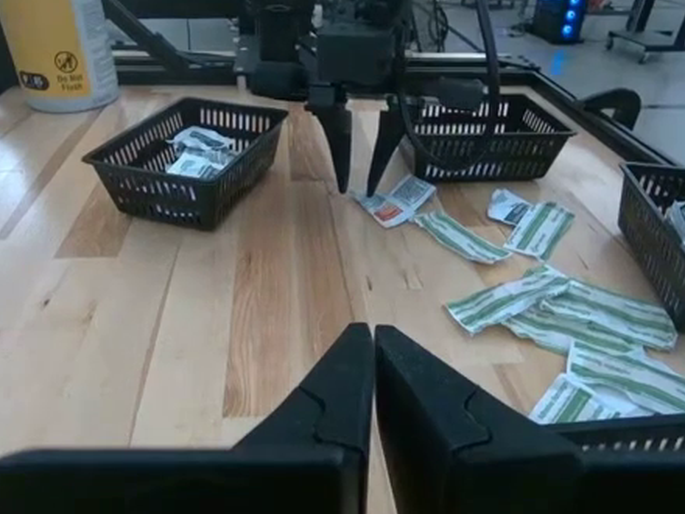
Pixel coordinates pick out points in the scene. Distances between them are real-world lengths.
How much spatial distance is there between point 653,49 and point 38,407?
4336mm

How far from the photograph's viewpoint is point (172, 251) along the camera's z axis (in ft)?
1.231

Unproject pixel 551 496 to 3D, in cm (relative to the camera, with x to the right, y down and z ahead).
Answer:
(1.6, 1.8, 3.9)

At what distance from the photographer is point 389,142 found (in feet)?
1.293

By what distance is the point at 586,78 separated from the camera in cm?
331.3

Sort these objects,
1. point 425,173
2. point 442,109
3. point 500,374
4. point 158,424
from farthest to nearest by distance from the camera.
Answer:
point 442,109 → point 425,173 → point 500,374 → point 158,424

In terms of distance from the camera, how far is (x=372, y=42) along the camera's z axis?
325 mm

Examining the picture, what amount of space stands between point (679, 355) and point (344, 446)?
0.326m

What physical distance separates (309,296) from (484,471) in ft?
0.958

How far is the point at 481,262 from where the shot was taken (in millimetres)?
384

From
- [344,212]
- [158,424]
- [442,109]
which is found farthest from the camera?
[442,109]

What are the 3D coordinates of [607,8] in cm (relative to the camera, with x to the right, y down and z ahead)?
(223.6, -209.6, 424.2)

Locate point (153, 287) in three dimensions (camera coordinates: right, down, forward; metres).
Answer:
(-0.130, 0.021, 0.339)

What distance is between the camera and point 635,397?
273mm

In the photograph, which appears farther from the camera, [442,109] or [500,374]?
[442,109]

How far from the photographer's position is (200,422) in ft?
0.805

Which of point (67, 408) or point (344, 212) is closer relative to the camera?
point (67, 408)

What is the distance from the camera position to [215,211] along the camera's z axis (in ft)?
1.266

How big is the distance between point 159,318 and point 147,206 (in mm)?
122

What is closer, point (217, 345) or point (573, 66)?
point (217, 345)

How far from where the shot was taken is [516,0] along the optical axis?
15.313ft

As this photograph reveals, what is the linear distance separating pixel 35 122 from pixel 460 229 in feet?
1.658

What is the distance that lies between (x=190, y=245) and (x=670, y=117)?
10.451 ft
